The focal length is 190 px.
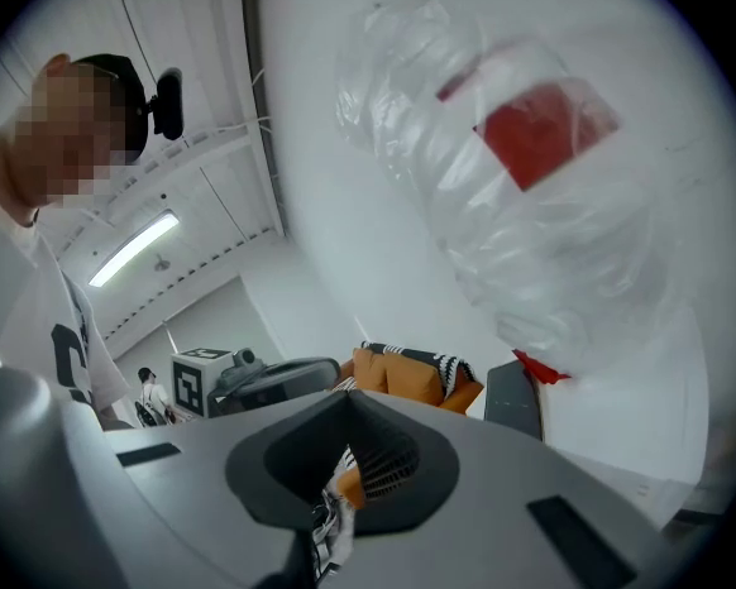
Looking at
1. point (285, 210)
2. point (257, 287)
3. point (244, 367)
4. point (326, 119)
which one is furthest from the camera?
point (257, 287)

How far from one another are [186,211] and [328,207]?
1.82 m

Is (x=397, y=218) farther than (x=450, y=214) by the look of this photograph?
Yes

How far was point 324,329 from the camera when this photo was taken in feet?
9.24

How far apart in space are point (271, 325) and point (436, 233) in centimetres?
299.6

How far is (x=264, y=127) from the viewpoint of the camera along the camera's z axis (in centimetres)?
119.2

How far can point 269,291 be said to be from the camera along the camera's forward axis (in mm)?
2802

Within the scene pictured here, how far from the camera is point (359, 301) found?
1657 millimetres

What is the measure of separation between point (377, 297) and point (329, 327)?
5.759 ft

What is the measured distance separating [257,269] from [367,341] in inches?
84.86

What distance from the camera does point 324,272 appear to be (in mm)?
2266

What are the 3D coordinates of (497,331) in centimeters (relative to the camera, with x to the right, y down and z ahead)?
(15.3, 4.4, 20.3)

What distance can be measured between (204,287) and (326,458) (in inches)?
143.68

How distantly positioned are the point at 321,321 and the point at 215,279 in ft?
6.40

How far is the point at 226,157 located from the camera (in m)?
1.32

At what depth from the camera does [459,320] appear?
671mm

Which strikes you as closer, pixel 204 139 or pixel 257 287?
pixel 204 139

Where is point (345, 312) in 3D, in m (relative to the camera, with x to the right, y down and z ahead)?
(-0.276, 0.232, 2.367)

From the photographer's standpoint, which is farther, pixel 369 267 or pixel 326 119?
pixel 369 267

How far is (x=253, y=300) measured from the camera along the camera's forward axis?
271.8cm

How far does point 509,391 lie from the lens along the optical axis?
0.708 feet

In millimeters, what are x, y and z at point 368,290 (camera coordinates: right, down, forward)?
(5, -30, 1335)

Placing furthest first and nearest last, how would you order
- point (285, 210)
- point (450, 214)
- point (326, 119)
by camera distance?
1. point (285, 210)
2. point (326, 119)
3. point (450, 214)
